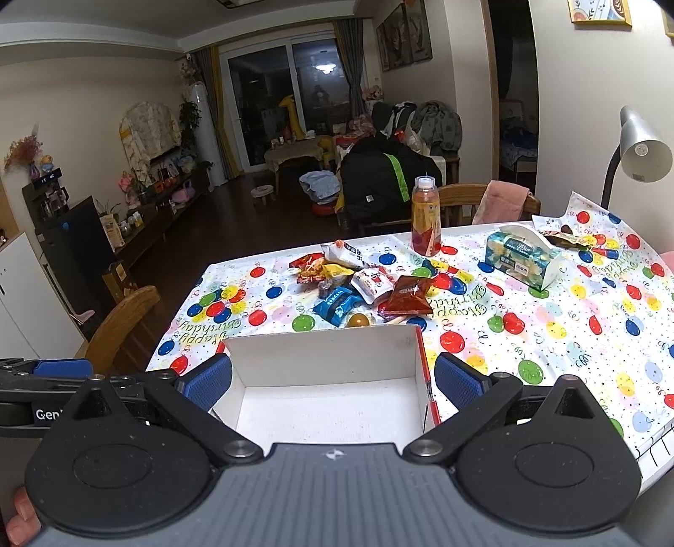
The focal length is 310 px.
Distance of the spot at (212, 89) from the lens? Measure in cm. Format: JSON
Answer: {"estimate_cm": 404.9}
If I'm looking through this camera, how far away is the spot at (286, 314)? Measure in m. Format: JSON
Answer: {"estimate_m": 0.632}
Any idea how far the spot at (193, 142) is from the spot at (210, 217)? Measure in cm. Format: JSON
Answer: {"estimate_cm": 172.0}
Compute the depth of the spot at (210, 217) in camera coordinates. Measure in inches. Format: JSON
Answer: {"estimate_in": 134.3}
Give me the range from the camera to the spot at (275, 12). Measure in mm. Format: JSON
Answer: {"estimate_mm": 3284}
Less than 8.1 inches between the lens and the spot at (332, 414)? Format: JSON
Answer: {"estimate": false}
